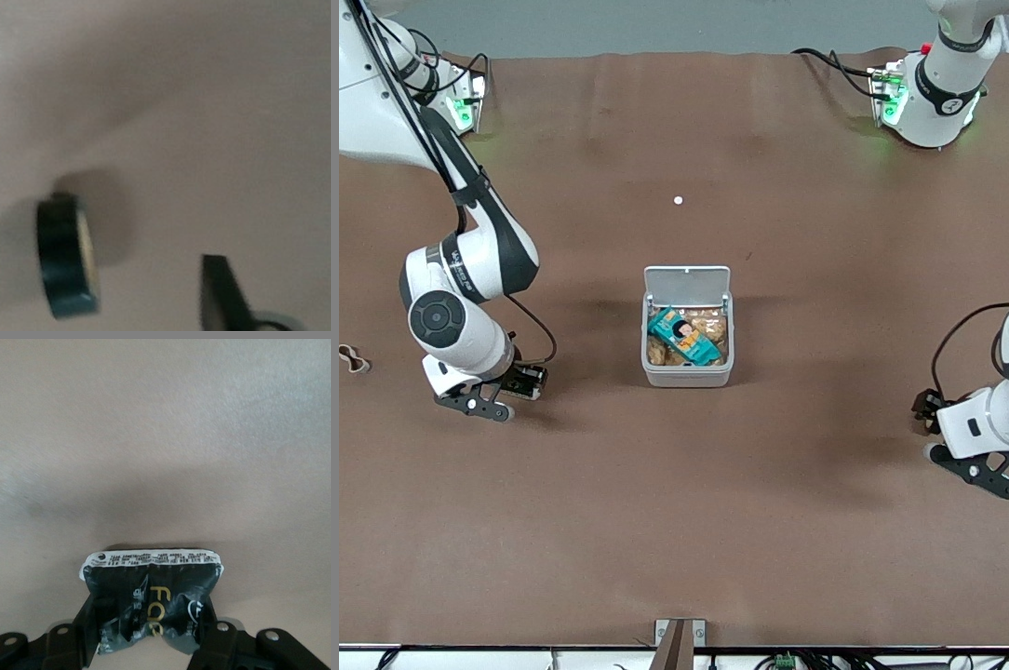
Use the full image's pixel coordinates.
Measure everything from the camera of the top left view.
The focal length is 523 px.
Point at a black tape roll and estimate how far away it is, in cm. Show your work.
Pixel: (68, 256)
Edges: (57, 194), (74, 317)
Size in the image = sqrt((74 - 57)^2 + (317 - 194)^2) = 124 px
Physical size ≈ 5.3 cm
Depth = focal length * physical size / size in the image = 523 * 5.3 / 124 = 22.4 cm
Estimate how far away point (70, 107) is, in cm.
24.4
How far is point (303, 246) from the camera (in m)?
0.271
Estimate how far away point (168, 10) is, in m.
0.235
